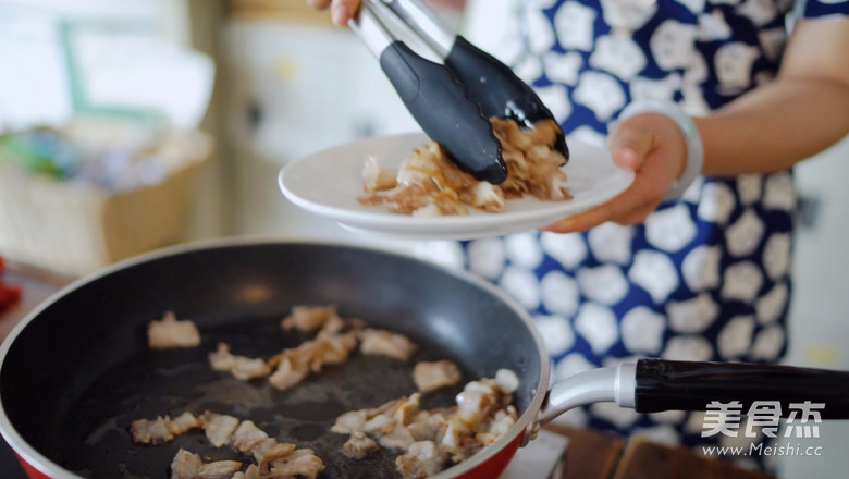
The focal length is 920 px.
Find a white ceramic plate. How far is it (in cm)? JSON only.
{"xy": [344, 188], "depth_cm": 49.7}
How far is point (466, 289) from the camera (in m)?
0.628
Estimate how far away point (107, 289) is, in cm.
60.0
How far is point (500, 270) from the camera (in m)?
0.743
